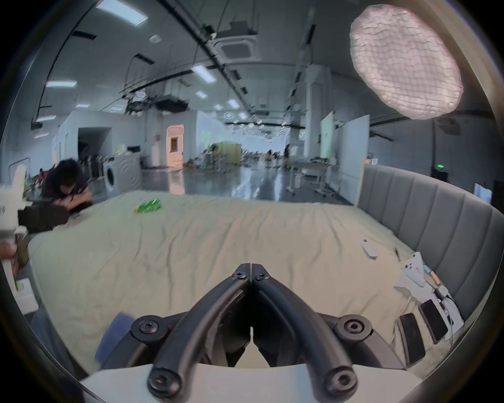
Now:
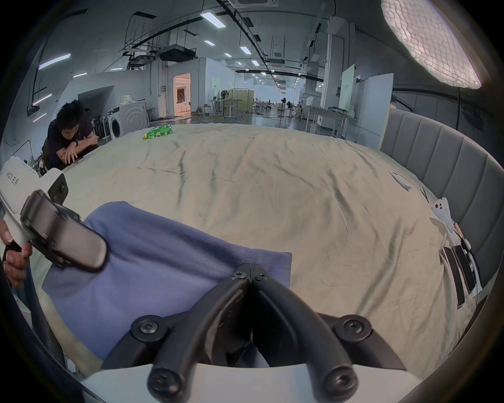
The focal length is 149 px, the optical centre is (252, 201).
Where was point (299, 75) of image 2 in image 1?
[283, 125]
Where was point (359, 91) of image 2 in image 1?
[339, 136]
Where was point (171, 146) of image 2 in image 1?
[158, 233]
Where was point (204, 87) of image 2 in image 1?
[195, 140]
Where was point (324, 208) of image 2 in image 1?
hidden
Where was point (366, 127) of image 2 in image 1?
[348, 173]
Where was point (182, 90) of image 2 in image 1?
[175, 139]
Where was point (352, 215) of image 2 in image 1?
hidden
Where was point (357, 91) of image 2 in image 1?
[337, 137]
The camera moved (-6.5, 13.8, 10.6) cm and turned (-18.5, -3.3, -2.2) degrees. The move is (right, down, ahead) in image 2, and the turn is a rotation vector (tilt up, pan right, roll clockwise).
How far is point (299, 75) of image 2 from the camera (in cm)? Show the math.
Match in image 1: (283, 125)
Lens distortion: too large to triangulate
Estimated depth ≈ 486.1 cm
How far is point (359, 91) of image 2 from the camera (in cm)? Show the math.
Match in image 1: (339, 136)
Lens distortion: too large to triangulate
Estimated depth ≈ 229.1 cm
